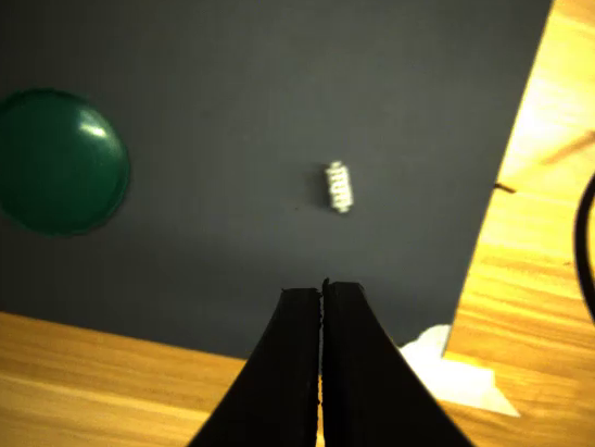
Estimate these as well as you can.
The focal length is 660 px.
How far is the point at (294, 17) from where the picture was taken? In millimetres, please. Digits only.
332
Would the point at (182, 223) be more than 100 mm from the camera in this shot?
Yep
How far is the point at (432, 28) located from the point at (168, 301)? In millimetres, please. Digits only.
194
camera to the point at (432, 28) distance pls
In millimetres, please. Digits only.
334
